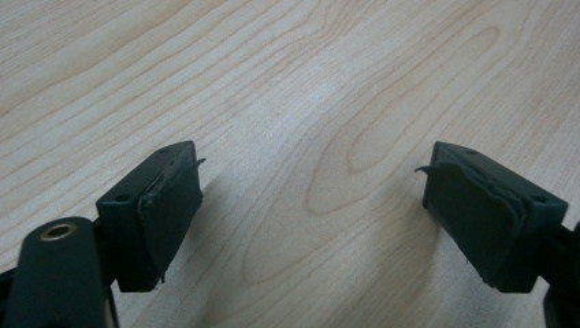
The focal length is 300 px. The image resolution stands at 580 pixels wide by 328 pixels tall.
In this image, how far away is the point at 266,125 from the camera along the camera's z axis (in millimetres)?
126

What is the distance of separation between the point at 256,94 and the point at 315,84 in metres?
0.03

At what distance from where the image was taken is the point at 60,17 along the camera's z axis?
145 mm

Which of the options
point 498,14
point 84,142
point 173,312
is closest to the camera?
point 173,312

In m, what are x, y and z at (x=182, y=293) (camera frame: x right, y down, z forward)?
(-0.038, 0.046, 0.105)

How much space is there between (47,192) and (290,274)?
10.1 centimetres

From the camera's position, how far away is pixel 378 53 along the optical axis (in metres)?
0.14

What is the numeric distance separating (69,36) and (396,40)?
0.16 meters

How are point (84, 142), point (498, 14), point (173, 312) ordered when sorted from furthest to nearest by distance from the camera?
point (498, 14) > point (84, 142) > point (173, 312)

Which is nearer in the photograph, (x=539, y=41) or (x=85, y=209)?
(x=85, y=209)

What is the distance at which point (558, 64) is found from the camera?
0.14 m

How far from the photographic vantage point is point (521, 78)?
13.6cm

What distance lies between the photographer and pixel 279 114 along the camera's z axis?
128 millimetres

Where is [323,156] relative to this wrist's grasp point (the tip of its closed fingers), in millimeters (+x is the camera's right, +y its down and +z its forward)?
(4, -5, 11)

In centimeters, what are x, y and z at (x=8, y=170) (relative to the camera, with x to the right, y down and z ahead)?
(-11.4, 0.2, 12.0)

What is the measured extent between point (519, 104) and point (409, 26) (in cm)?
6.2

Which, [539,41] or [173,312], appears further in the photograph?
[539,41]

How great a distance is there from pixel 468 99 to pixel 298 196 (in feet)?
0.29

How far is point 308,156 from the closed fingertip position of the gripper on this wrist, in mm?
12

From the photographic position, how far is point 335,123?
12.7 cm

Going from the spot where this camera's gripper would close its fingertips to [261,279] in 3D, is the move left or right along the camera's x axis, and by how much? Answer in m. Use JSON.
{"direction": "left", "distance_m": 0.020}

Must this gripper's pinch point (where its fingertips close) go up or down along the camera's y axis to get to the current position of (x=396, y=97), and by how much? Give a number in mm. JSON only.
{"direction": "up", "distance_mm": 32}

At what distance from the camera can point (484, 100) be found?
13.2 cm

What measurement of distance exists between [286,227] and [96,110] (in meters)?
0.10

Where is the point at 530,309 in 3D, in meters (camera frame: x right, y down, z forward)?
(0.087, 0.053, 0.107)

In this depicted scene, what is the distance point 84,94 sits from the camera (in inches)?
5.16
